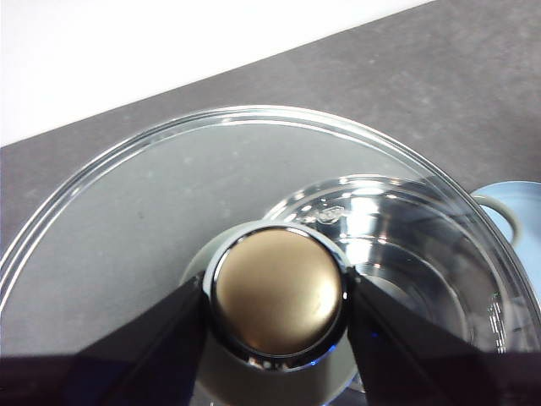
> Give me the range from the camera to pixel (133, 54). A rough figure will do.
It's roughly 67 centimeters from the lens.
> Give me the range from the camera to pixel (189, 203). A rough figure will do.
It's roughly 50 centimeters from the lens.
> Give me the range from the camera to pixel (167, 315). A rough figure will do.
It's roughly 10 centimeters from the lens.
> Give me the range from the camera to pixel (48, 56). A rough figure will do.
It's roughly 61 centimeters from the lens.
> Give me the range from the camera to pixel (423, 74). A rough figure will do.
It's roughly 71 centimeters from the lens.
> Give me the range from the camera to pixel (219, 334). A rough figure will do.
It's roughly 11 centimeters from the lens.
